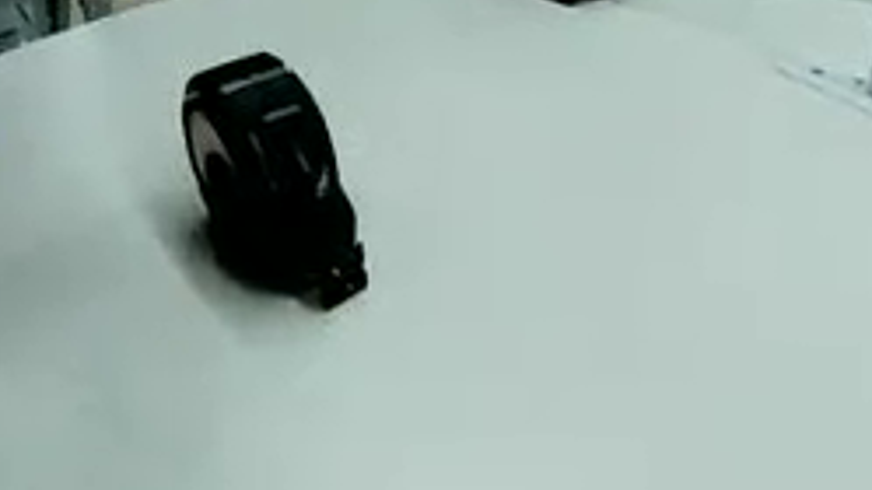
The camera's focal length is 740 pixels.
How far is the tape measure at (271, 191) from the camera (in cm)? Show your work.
Physical size ≈ 10.0 cm
Opposite edges: (229, 65), (305, 291)
Apparent size = √((305 − 229)² + (291 − 65)²) = 238 px
Depth = focal length × physical size ÷ apparent size = 740 × 10.0 ÷ 238 = 31.1 cm
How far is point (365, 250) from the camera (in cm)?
33.7
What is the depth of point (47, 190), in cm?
38.9
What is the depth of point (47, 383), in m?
0.270
